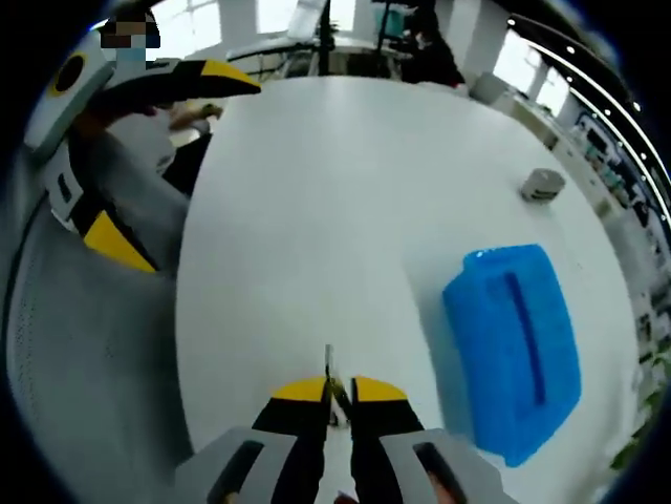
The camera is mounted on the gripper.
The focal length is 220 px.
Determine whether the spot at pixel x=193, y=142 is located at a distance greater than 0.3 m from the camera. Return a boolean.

True

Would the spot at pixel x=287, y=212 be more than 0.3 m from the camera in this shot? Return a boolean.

False

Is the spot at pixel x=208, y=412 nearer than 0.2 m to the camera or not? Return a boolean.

True

